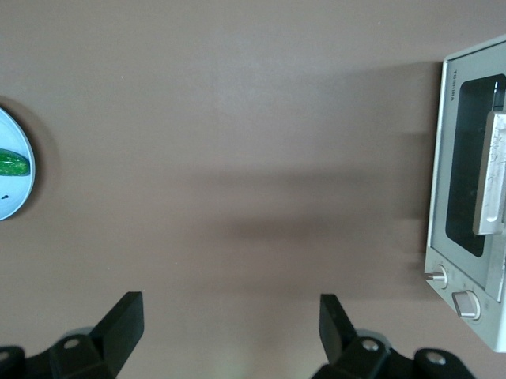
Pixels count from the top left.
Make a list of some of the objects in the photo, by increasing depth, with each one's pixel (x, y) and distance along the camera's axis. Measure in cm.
1. white toaster oven: [465, 262], 40.9 cm
2. green cucumber: [12, 163], 50.8 cm
3. light blue plate: [14, 191], 54.0 cm

